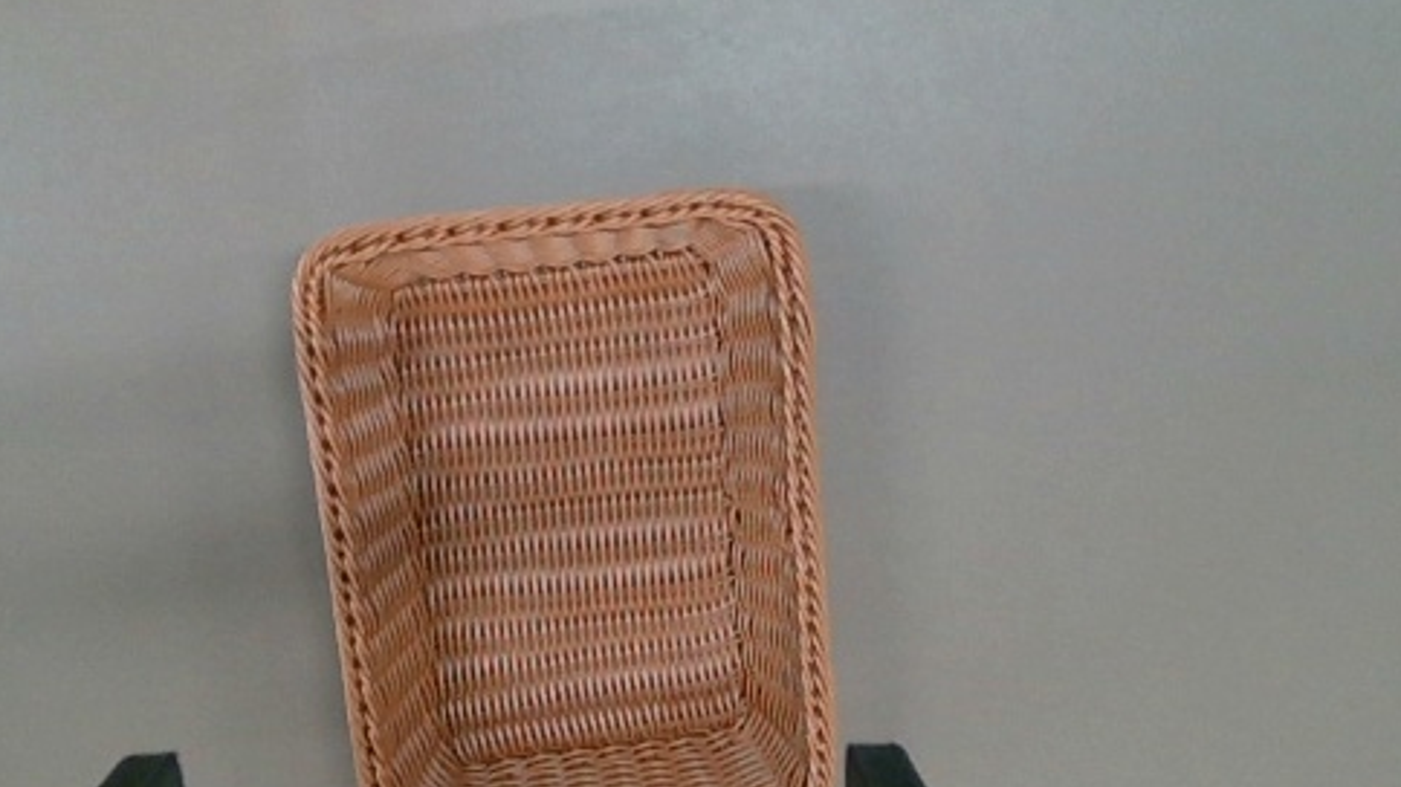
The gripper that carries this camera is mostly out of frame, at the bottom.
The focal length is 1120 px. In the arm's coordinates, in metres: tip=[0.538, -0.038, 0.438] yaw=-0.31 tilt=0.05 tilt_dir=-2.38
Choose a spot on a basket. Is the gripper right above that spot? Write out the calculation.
Basket: at (557, 397)
Where the gripper would land: (582, 343)
Gap right in the image ≈ -0.014 m
Gap up in the image ≈ -0.029 m
Image right, in the arm's axes = (cos(yaw), sin(yaw)) = (cos(-0.31), sin(-0.31)) = (0.952, -0.305)
Image up, in the arm's axes = (-sin(yaw), cos(yaw)) = (0.305, 0.952)
Move = gap right * image right + gap up * image up = -0.014 * (0.952, -0.305) + (-0.029) * (0.305, 0.952) = (-0.022, -0.023) m
New position = tip + move = (0.538, -0.038) + (-0.022, -0.023) = (0.516, -0.061) m
Length of the move = sqrt((-0.022)^2 + (-0.023)^2) = 0.032 m
Lined up (within 0.02 m)? 0.032 >= 0.02, so no
